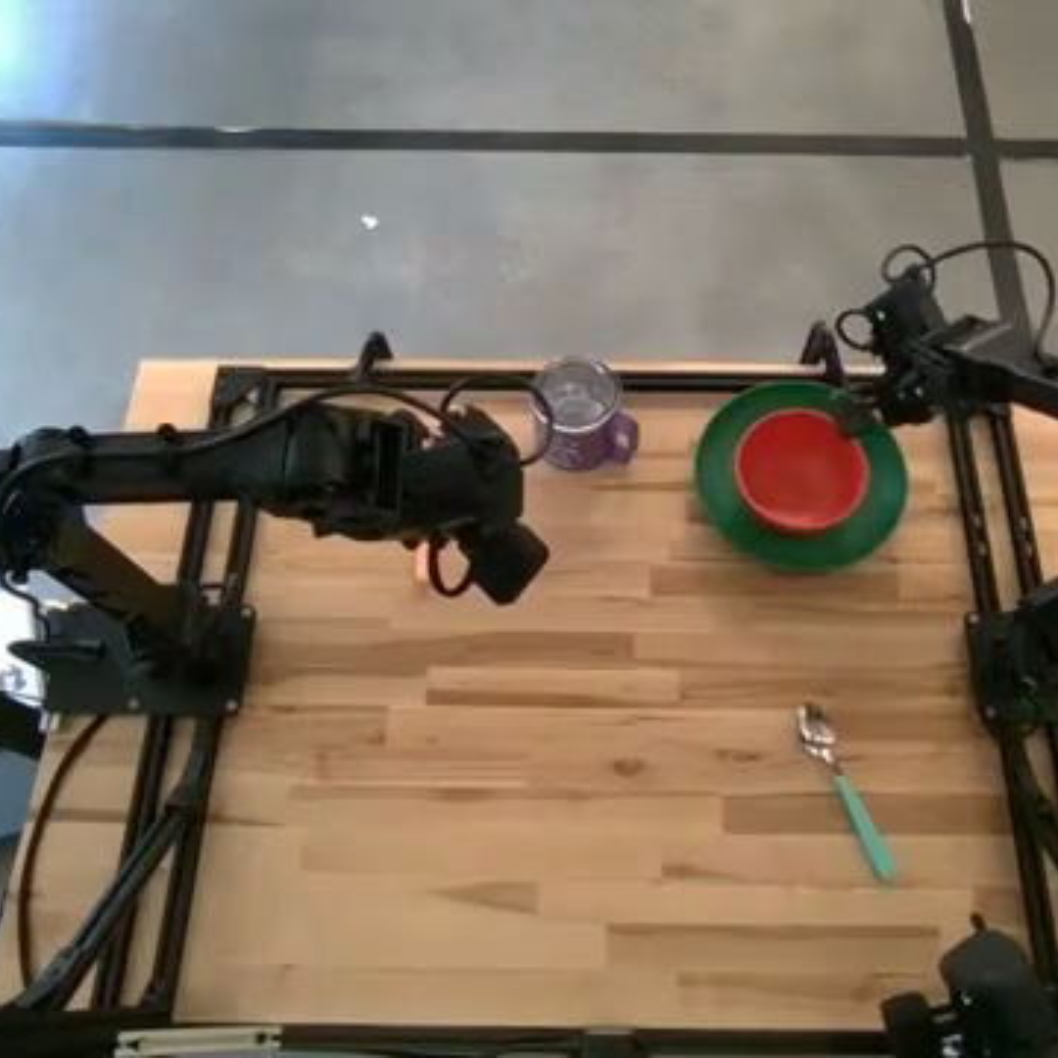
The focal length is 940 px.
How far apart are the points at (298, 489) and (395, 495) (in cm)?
6.4
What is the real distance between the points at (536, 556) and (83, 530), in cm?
36.2
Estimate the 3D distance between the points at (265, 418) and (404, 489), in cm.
10.3
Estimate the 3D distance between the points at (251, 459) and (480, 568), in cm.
21.1
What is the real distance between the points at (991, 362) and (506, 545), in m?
0.456
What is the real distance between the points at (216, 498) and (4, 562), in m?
0.174
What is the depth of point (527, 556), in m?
0.746
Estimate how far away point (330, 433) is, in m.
0.621
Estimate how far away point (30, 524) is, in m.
0.645
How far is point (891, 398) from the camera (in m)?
1.030
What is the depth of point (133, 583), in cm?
83.0
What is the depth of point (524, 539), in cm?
75.5
